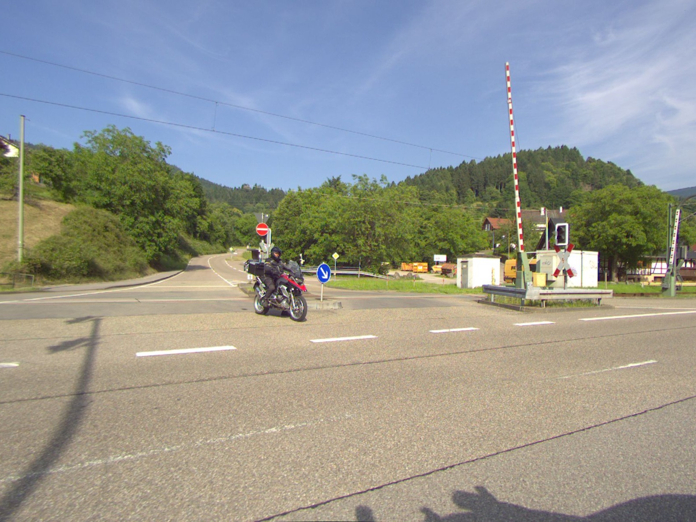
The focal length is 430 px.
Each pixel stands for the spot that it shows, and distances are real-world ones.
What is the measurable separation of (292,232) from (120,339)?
57.3 m

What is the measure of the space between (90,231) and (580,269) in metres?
39.7

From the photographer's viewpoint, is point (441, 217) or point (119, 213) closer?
point (119, 213)

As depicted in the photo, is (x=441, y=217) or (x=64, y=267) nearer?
(x=64, y=267)

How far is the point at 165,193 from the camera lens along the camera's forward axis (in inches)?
1869

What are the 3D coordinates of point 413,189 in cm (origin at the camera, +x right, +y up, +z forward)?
(803, 848, 5282)

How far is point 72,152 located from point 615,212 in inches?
2389

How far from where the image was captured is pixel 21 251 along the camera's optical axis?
72.7ft

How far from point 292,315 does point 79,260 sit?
2144 cm

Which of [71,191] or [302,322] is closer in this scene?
[302,322]

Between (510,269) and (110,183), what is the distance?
41208mm

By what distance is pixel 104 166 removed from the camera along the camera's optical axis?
4156 cm

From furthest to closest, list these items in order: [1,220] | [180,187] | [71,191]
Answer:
[180,187] → [71,191] → [1,220]

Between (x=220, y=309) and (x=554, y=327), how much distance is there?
8473 millimetres

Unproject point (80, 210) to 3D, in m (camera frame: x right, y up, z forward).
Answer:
(-22.24, 4.02, 34.86)

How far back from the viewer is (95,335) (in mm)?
7654

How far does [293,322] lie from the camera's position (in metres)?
9.93

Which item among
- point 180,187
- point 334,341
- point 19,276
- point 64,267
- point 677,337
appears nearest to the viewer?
point 334,341

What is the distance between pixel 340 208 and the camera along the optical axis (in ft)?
162

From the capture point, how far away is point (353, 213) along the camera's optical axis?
49.7 metres

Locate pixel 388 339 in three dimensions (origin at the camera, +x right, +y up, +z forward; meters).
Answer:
(0.76, -1.44, 8.11)

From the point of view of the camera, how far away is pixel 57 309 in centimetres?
1053

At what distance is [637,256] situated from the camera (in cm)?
5729
